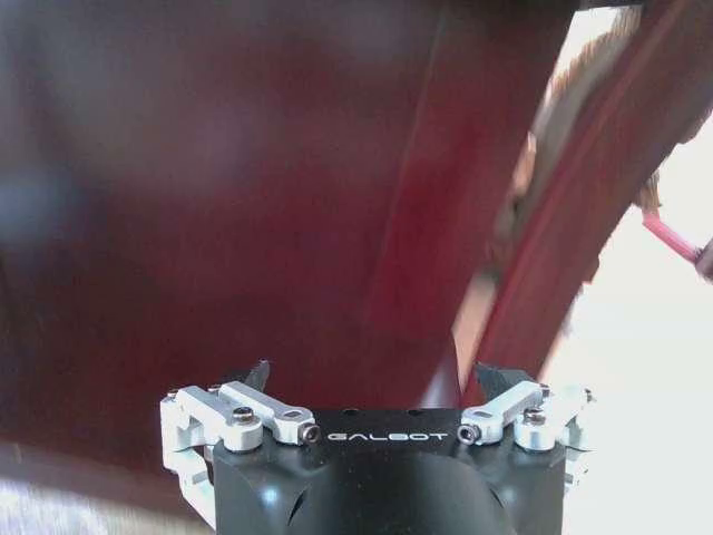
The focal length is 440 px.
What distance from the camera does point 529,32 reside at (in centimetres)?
60.6

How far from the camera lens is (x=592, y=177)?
0.369 m

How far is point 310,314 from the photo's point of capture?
0.628 metres
